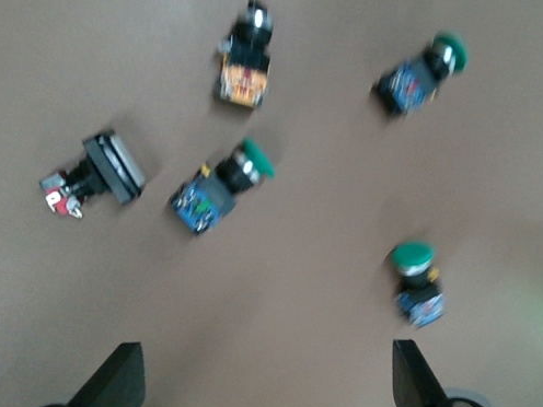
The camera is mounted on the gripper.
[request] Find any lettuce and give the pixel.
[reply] not in frame
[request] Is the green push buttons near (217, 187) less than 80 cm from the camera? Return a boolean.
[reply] true
